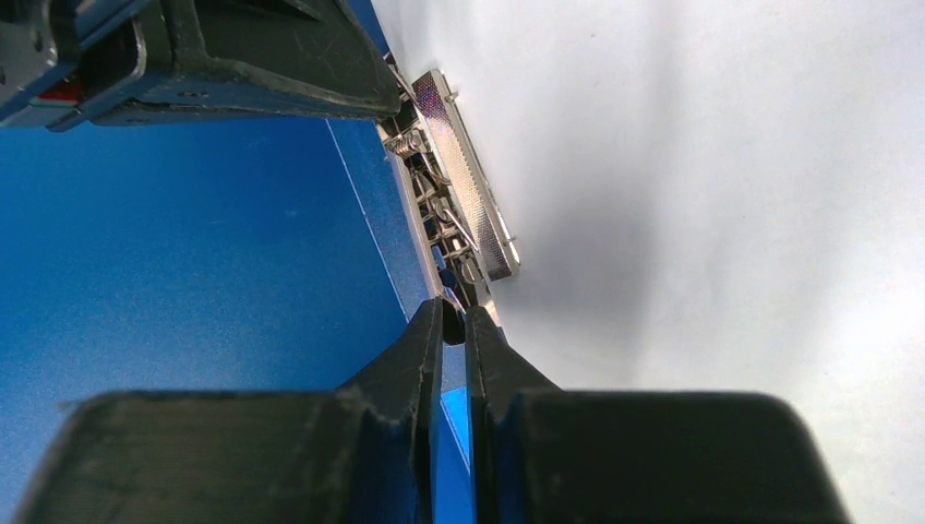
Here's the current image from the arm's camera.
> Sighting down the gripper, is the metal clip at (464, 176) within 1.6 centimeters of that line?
No.
